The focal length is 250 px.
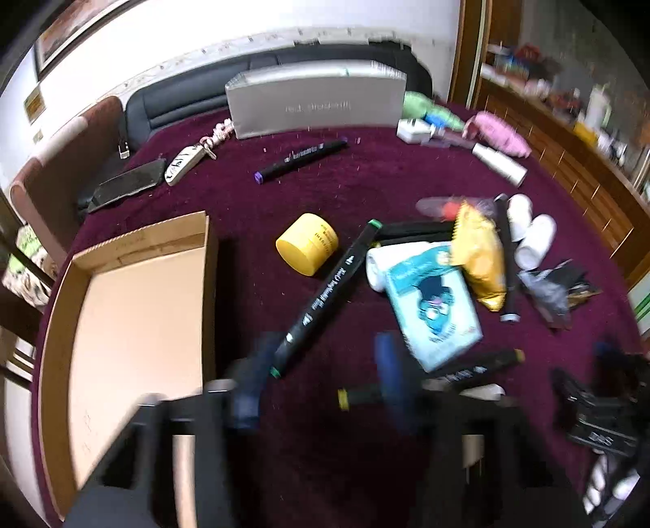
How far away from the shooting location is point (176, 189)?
0.917ft

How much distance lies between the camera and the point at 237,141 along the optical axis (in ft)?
1.13

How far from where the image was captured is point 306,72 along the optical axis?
0.39 metres

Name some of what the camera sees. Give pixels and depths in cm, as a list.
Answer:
- open cardboard box (134, 320): 17.0 cm
- green-capped black marker (329, 293): 16.9 cm

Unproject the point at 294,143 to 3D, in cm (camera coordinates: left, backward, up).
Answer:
(4.6, -32.5, 19.0)

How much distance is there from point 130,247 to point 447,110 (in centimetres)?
64.6

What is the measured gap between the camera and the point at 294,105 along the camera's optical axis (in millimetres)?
312

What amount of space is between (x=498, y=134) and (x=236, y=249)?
474 millimetres

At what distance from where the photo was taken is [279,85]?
0.28 meters

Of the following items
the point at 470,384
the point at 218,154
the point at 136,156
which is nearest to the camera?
the point at 470,384

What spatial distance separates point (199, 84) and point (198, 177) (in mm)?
1137

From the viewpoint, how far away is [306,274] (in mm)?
194

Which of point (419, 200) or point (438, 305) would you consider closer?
point (438, 305)

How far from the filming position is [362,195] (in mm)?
254

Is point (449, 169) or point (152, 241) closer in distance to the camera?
point (152, 241)

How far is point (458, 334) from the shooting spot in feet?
0.48

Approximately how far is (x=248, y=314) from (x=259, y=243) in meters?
0.07

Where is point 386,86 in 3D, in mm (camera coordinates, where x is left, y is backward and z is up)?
(-93, -296, 290)
